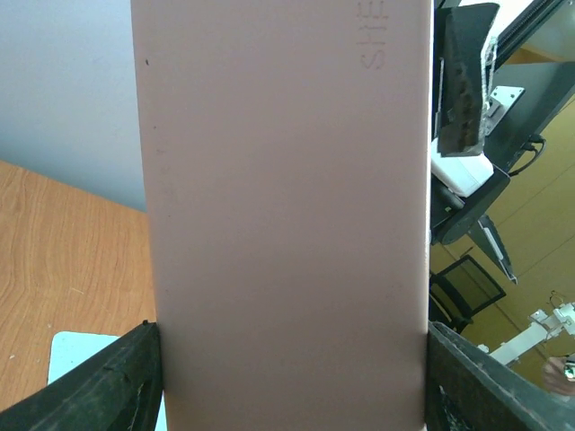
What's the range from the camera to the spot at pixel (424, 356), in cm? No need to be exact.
The camera is 9 centimetres from the spot at pixel (424, 356).

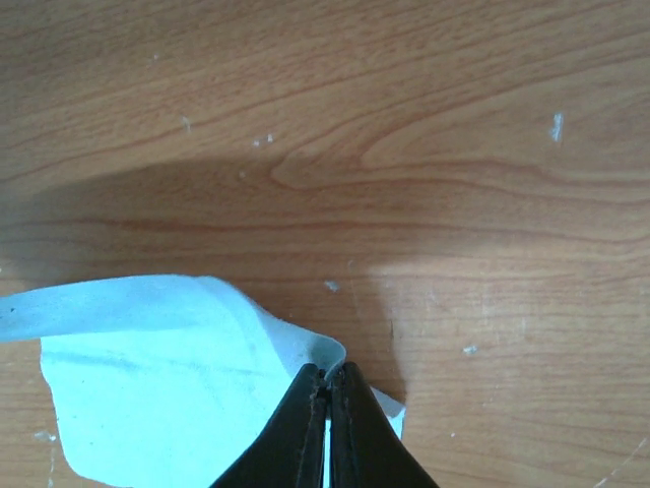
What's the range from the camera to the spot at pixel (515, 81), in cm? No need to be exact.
The camera is 10 centimetres from the spot at pixel (515, 81).

